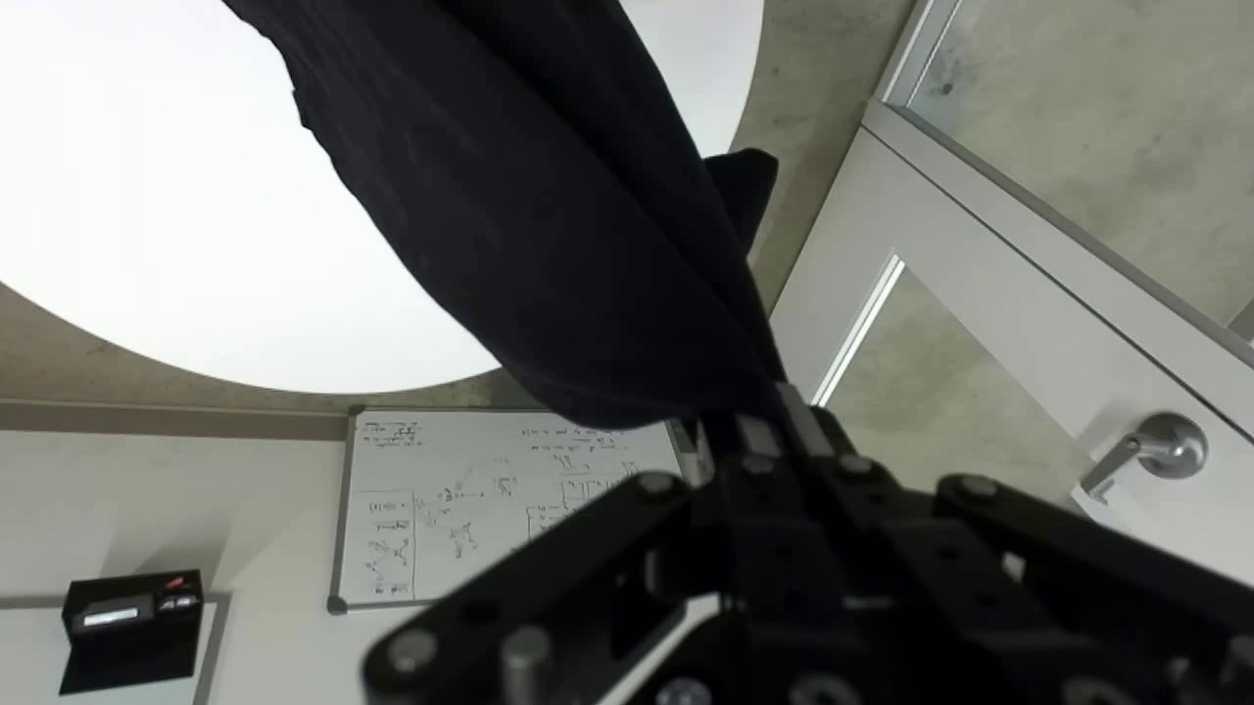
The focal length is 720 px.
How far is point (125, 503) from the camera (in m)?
1.590
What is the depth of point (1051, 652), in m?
0.079
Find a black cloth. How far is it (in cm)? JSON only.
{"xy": [550, 216], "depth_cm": 16.0}
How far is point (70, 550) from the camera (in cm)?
146.9
